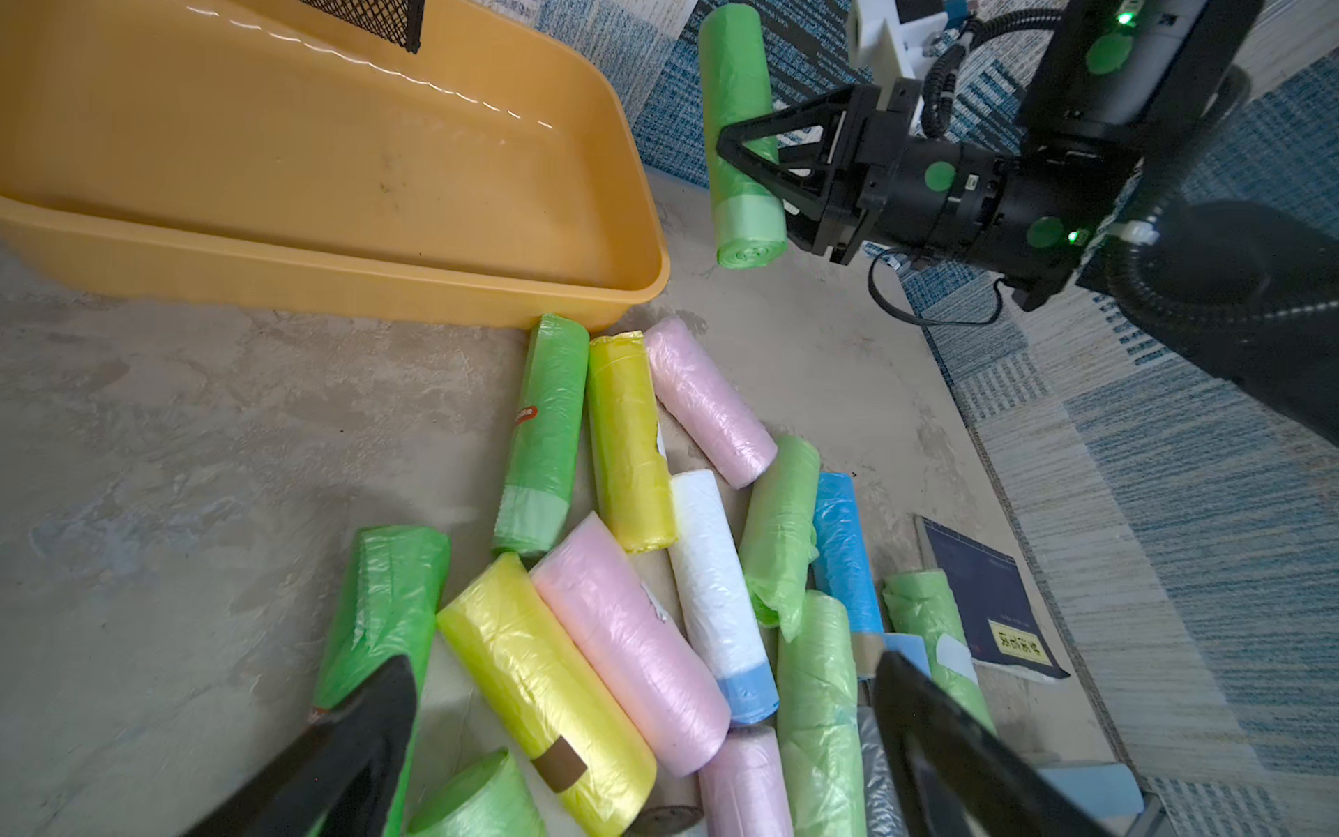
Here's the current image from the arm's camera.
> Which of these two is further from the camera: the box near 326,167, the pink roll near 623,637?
box
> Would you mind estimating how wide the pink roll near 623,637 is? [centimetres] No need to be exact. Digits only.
5
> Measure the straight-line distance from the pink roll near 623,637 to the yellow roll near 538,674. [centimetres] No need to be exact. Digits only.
5
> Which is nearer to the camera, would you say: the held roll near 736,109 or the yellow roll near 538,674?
yellow roll
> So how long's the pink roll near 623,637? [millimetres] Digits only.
132
